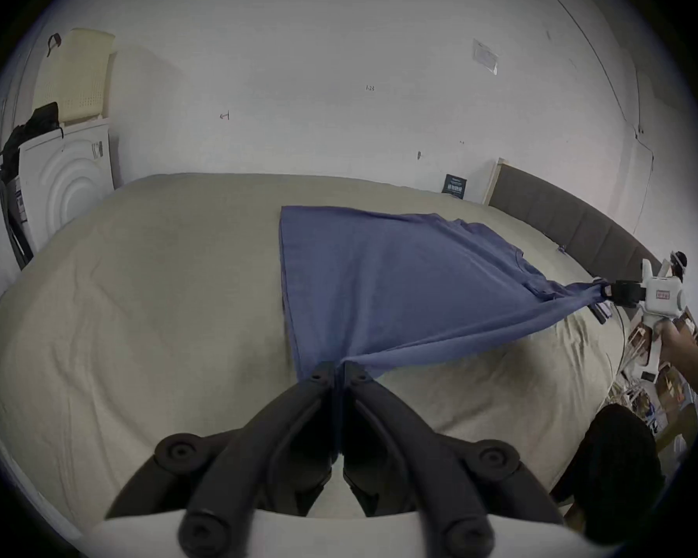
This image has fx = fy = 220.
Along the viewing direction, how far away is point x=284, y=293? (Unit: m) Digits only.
0.255
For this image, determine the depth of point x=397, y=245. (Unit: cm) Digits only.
38.5
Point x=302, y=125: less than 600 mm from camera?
no
